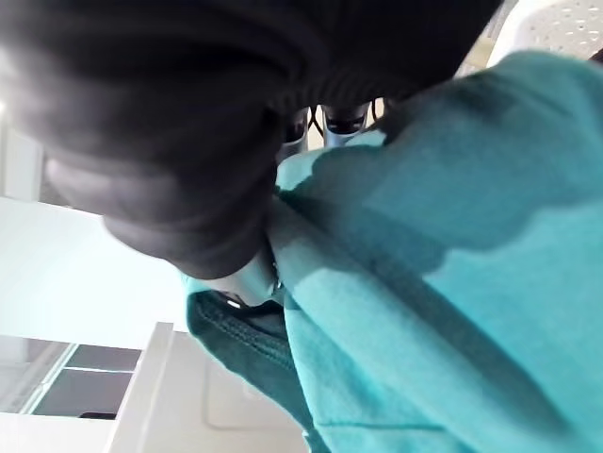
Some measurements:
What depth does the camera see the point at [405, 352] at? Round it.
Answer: The point at [405, 352] sits about 8 centimetres away.
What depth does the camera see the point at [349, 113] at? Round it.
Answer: The point at [349, 113] sits about 12 centimetres away.
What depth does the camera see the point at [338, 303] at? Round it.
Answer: The point at [338, 303] sits about 8 centimetres away.
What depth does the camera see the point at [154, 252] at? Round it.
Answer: The point at [154, 252] sits about 8 centimetres away.
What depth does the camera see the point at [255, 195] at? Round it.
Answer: The point at [255, 195] sits about 8 centimetres away.
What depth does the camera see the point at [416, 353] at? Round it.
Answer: The point at [416, 353] sits about 8 centimetres away.
